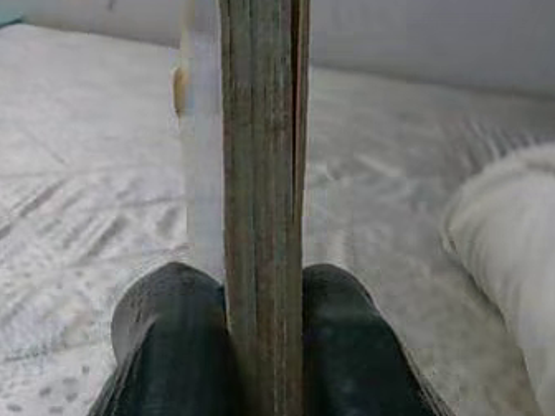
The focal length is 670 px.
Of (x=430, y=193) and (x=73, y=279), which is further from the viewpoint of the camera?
(x=430, y=193)

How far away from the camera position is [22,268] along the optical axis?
50.2 centimetres

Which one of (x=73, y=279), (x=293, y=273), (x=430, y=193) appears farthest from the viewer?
(x=430, y=193)

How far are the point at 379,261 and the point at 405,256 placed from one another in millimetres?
35

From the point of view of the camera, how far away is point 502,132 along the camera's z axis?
3.696 ft

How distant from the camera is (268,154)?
70 mm

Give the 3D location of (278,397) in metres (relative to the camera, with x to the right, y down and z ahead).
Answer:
(0.000, 0.020, 0.068)

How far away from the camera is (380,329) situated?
7.1 cm

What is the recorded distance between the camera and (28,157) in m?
0.73

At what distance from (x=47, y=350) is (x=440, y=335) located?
29.2cm

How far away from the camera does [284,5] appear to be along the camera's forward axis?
7.0 centimetres

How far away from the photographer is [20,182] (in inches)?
25.86

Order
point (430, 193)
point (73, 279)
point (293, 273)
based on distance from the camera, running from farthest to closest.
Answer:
point (430, 193)
point (73, 279)
point (293, 273)

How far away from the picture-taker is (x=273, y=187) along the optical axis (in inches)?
2.74

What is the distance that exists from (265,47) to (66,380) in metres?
0.36

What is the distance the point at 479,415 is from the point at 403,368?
403 mm

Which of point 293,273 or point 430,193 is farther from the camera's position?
point 430,193

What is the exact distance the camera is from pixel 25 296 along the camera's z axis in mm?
466

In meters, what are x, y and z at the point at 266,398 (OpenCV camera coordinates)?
(-0.001, 0.020, 0.068)

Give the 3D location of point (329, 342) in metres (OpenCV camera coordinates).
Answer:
(0.005, 0.014, 0.069)

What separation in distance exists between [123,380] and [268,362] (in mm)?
15

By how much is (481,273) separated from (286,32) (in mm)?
521
